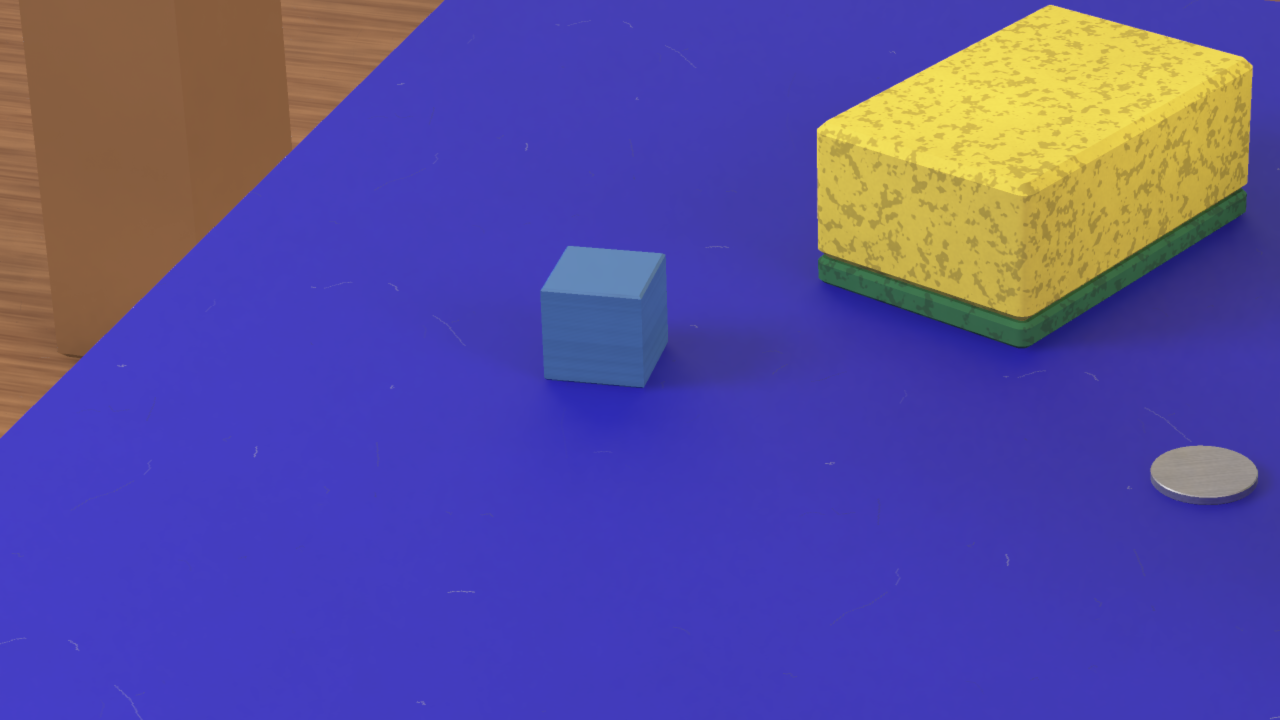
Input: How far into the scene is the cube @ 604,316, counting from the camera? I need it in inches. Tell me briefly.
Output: Seen from the camera, the cube @ 604,316 lies at a depth of 31.4 inches.
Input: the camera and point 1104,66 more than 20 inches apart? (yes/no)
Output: Yes
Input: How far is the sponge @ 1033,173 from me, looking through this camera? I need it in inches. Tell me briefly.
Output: The distance between the lens and the sponge @ 1033,173 is 31.6 inches.
